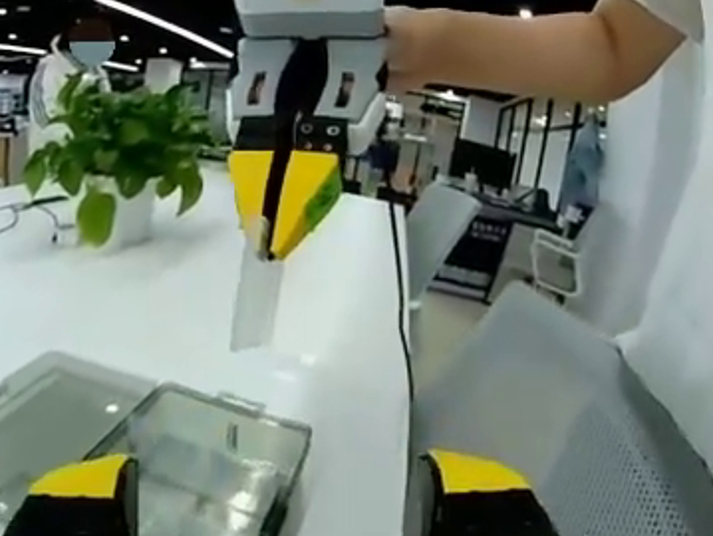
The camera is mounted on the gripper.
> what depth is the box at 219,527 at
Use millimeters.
I'd estimate 216 mm.
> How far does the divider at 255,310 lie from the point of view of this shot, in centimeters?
17 cm, roughly.
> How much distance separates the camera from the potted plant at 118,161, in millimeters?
It's 574 mm away.
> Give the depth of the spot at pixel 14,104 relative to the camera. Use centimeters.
That's 366 cm.
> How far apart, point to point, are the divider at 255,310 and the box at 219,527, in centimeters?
16 cm
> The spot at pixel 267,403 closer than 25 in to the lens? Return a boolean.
True
